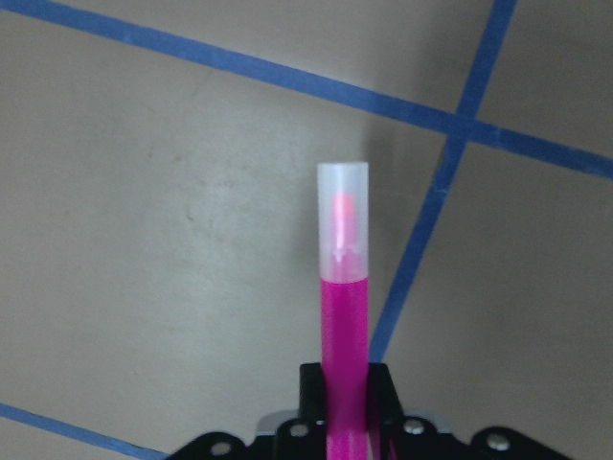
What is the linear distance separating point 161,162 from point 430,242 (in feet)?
0.45

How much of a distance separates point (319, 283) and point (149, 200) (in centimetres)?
9.5

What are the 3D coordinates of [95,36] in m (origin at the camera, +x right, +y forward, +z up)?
(-0.099, 0.202, 0.088)

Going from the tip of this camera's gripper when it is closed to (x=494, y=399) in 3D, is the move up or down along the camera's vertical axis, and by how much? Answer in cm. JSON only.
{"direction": "down", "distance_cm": 3.2}

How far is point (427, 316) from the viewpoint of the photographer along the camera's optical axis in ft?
0.74

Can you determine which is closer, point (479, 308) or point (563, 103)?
point (563, 103)

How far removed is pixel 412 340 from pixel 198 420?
0.442ft

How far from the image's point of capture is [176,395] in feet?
0.84

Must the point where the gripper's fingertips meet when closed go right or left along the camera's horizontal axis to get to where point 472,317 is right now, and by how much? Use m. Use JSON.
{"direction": "right", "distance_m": 0.070}

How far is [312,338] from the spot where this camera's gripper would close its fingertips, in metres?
0.08

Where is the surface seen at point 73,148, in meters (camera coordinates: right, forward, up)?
(-0.116, 0.217, 0.040)

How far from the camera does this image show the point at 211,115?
0.21 metres

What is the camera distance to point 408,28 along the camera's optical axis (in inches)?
7.45

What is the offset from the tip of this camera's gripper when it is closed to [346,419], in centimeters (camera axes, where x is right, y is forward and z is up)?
(0.0, -1.8, -0.3)

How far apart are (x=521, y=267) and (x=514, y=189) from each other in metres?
0.04

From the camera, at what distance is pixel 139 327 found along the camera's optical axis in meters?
0.24

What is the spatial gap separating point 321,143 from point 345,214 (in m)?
0.07

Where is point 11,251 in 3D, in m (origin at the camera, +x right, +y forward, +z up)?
(-0.160, 0.237, -0.012)

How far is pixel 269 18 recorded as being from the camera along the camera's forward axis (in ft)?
0.64

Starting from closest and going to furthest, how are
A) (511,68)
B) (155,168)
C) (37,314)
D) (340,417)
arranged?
(340,417) < (511,68) < (155,168) < (37,314)

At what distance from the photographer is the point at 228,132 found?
0.21 metres

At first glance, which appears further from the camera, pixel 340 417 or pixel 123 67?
pixel 123 67

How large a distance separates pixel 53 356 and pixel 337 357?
0.20m

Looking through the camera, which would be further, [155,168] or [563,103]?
[155,168]

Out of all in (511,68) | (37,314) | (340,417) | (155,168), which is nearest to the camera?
(340,417)

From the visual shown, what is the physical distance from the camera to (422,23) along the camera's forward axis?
188mm

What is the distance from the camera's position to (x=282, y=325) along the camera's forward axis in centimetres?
23.7
